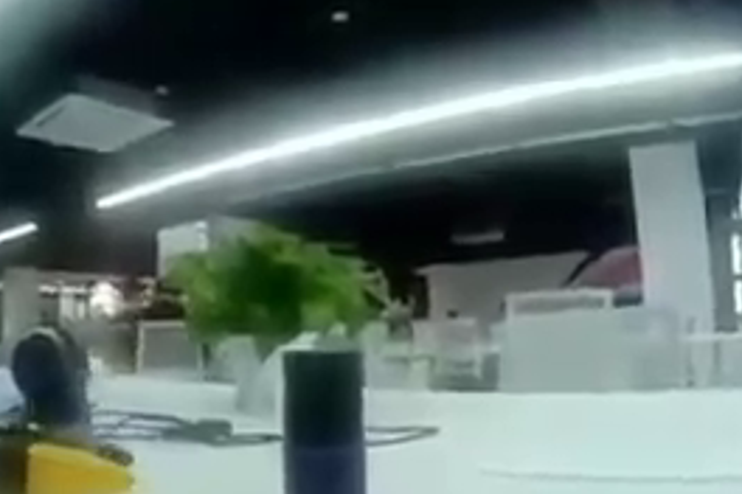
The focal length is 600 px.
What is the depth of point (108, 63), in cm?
327.6
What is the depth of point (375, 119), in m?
3.90
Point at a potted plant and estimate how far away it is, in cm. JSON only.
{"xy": [262, 290], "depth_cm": 92.5}
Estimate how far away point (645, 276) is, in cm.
426.5
